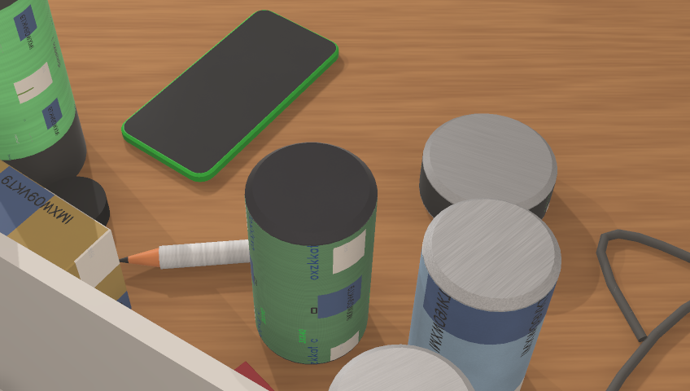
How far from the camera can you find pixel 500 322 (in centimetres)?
45.1

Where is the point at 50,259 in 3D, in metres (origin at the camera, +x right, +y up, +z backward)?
(-0.152, -0.033, -0.504)

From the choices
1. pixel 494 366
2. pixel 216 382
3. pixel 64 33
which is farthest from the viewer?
pixel 64 33

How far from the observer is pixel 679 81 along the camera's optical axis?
713 mm

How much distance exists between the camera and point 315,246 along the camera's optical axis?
1.528 feet

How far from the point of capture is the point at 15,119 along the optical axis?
0.573 metres

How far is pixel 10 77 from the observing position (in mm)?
550

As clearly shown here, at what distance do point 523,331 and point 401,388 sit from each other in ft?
0.270

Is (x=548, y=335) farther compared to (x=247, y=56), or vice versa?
(x=247, y=56)

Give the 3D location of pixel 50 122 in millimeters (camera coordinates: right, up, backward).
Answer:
(-179, 44, -592)

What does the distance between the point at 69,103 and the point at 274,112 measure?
139 mm

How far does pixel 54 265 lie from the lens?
39.0cm

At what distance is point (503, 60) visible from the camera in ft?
2.369

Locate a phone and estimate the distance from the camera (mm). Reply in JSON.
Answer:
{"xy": [229, 94], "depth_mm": 681}

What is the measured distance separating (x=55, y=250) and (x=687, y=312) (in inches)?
14.35

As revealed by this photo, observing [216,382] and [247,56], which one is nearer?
[216,382]

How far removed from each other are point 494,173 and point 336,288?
0.157m

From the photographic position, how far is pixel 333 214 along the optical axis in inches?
18.55
